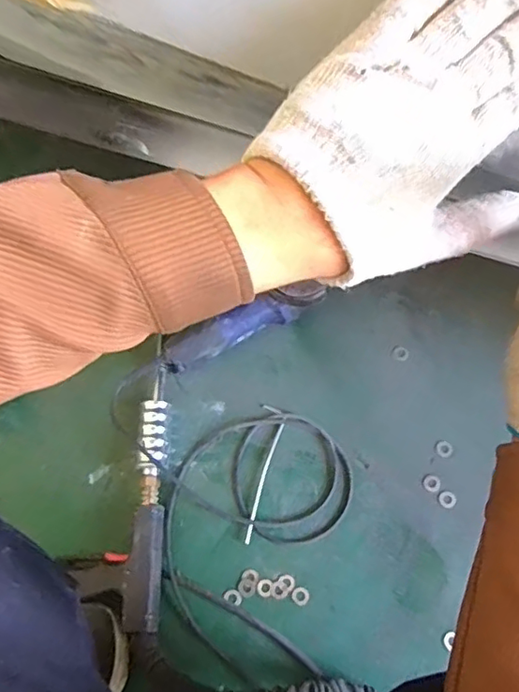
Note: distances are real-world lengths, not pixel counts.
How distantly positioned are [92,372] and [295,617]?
471 millimetres

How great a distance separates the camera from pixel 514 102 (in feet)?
0.948

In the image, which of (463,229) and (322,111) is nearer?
(322,111)

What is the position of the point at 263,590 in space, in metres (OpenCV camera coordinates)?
(0.006, 0.339, 0.769)

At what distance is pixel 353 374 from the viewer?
87.6 centimetres

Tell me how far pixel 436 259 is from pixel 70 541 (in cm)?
73.2

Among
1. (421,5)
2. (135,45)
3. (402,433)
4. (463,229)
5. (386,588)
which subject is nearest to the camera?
(421,5)

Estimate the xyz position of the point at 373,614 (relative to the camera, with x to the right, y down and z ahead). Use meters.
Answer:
(0.153, 0.363, 0.735)

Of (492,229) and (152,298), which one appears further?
(492,229)

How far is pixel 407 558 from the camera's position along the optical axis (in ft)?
2.494

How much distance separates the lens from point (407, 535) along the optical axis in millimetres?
773

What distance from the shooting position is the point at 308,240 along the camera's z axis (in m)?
0.297

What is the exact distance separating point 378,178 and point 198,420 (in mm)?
653

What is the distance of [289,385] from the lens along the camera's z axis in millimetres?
870

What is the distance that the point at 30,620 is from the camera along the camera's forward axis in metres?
0.408

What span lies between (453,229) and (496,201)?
1.27 inches

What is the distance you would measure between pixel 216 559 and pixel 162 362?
0.304 m

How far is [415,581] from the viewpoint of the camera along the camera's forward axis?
744 mm

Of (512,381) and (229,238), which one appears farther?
(512,381)

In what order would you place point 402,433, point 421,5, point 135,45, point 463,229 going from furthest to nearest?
point 402,433 → point 135,45 → point 463,229 → point 421,5

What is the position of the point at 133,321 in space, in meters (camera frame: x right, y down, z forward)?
(-0.062, -0.011, 0.293)

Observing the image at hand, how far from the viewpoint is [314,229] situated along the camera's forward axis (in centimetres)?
29.5

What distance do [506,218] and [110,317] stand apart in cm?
22.3
